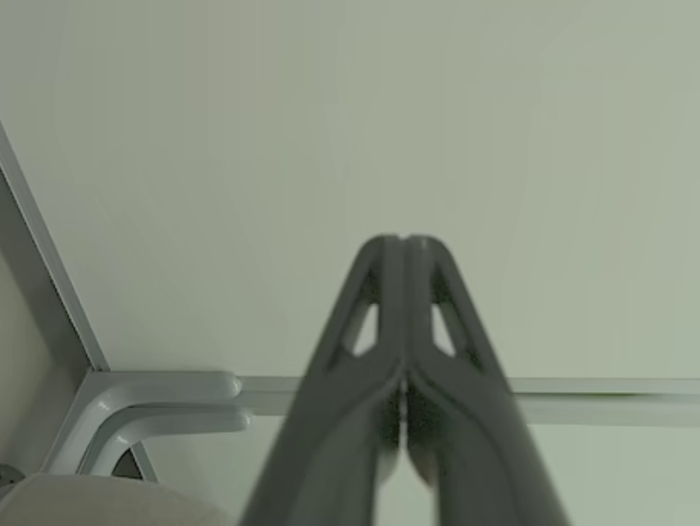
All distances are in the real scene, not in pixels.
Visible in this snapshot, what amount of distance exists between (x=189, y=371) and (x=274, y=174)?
12.25 inches

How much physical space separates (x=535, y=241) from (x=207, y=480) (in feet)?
1.87

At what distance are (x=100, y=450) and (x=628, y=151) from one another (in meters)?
0.68

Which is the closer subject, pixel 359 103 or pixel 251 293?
pixel 359 103

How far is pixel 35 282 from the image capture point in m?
0.89

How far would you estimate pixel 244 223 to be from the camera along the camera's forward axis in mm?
785

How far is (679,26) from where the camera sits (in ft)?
1.99

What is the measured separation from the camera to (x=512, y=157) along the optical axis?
0.70 metres

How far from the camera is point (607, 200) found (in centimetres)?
72.0

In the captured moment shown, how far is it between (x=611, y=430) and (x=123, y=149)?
24.96 inches

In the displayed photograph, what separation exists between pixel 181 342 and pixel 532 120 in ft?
1.57

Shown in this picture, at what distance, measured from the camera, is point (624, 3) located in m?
0.60

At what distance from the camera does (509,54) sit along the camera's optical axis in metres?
0.65

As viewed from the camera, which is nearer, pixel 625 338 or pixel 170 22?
pixel 170 22

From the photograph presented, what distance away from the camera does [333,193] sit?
754mm

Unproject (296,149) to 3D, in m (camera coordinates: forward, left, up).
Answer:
(0.727, 0.051, 0.108)

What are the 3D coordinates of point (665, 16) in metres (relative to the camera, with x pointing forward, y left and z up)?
(0.603, -0.257, 0.201)

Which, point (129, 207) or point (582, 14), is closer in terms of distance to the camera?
point (582, 14)

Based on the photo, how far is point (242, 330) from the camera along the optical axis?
2.877ft

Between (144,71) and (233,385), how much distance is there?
0.40 metres

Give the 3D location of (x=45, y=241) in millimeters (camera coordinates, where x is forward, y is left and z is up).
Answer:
(827, 329, 23)
